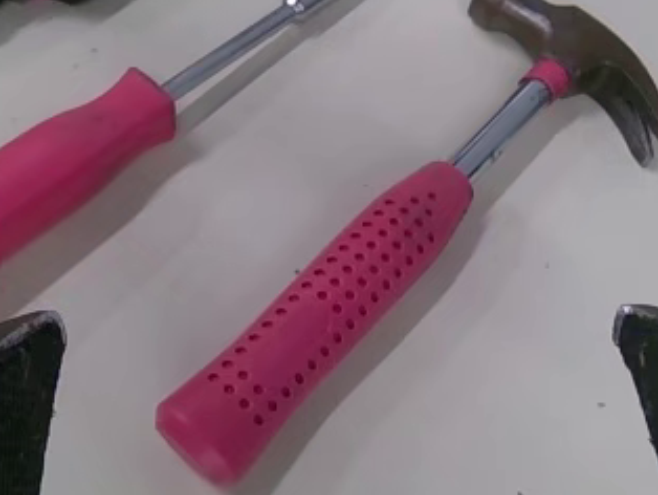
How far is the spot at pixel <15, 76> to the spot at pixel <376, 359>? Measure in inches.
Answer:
5.0
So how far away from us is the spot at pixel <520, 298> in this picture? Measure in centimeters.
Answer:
20.9
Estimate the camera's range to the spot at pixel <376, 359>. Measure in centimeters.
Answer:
19.5
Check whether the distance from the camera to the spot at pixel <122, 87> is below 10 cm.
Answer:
no
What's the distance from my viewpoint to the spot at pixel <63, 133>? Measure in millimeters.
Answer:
201
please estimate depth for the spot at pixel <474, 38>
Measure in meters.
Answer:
0.252
